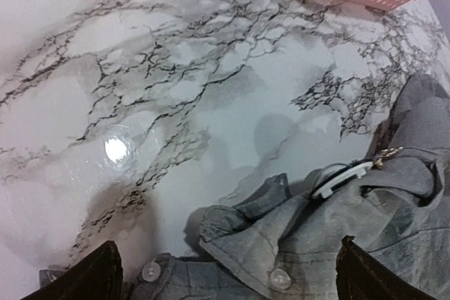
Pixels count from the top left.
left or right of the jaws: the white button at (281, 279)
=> Right
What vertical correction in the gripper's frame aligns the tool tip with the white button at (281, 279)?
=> Down 0.033 m
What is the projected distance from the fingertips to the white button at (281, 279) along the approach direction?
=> 0.010 m
